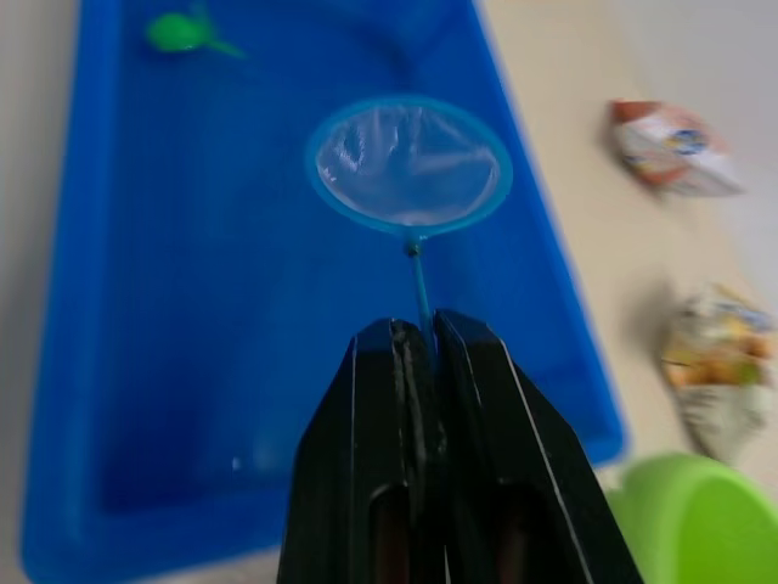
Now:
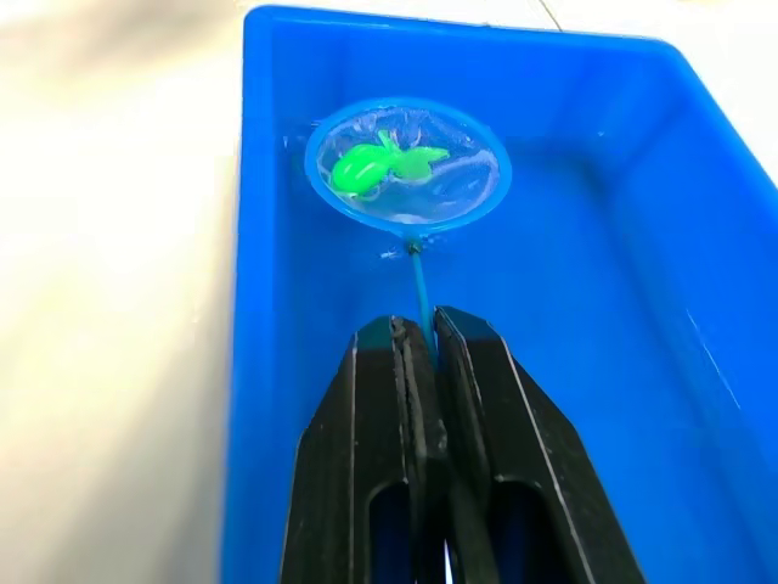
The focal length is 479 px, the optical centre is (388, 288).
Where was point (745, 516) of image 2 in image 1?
hidden
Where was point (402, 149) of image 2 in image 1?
moved
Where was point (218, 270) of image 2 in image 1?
[32, 57]
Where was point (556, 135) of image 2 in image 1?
[373, 33]
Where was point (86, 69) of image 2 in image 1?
out of view
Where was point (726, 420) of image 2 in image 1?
[458, 259]
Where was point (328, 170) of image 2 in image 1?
moved
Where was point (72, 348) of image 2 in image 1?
out of view
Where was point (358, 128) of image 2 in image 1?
moved
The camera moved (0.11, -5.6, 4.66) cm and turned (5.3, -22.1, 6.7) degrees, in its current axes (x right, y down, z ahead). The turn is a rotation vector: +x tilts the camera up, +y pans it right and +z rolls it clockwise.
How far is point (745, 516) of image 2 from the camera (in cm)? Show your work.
Match in image 1: hidden, so can't triangulate
Depth ≈ 17.3 cm
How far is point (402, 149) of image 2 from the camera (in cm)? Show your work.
Match in image 1: it moved, so can't triangulate
Depth ≈ 17.8 cm
